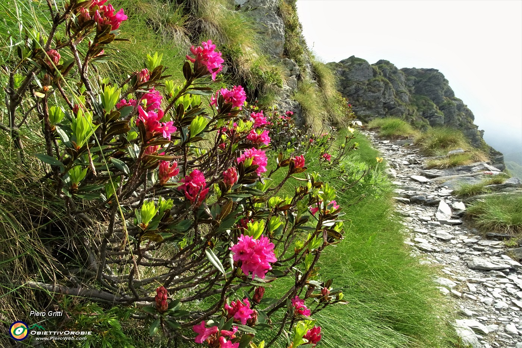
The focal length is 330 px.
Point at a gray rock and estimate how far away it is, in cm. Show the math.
Pixel: (487, 264)
Edge pixels: (465, 262), (511, 266)
Apparent span = √((511 - 465)² + (266 - 262)²) = 46 px
Actual span ≈ 26.7 cm
Depth = focal length × actual span / apparent span = 330 × 26.7 / 46 = 191.5 cm
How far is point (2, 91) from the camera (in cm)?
99.1
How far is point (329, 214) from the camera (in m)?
0.965
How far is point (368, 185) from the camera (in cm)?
230.6
